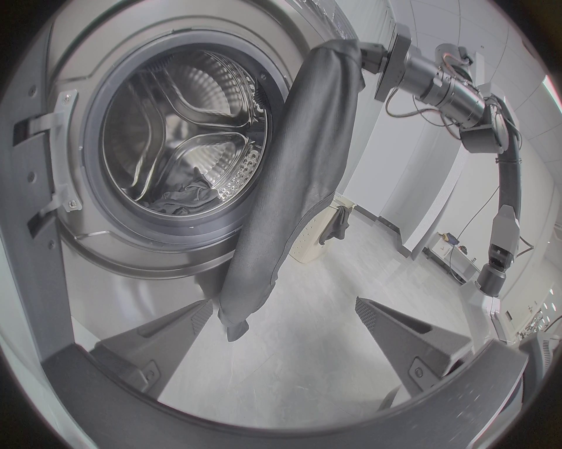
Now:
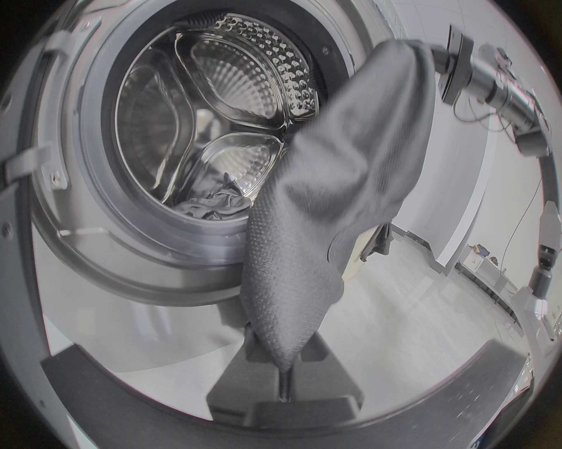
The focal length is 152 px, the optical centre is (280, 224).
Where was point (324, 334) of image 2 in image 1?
[285, 306]
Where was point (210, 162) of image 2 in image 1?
[182, 157]
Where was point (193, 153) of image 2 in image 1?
[166, 151]
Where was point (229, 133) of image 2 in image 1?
[196, 134]
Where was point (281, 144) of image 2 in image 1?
[245, 139]
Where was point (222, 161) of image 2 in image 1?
[192, 156]
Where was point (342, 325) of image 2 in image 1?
[301, 299]
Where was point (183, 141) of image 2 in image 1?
[156, 143]
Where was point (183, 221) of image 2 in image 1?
[159, 218]
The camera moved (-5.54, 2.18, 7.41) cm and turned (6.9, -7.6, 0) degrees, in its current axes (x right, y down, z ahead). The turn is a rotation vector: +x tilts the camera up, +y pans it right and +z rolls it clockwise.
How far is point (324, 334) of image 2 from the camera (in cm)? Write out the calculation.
In image 1: (285, 306)
Lens distortion: too large to triangulate
Depth by eye ~ 41.2 cm
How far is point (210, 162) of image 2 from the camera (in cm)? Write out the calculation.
In image 1: (182, 157)
Lens distortion: too large to triangulate
Depth by eye ~ 37.0 cm
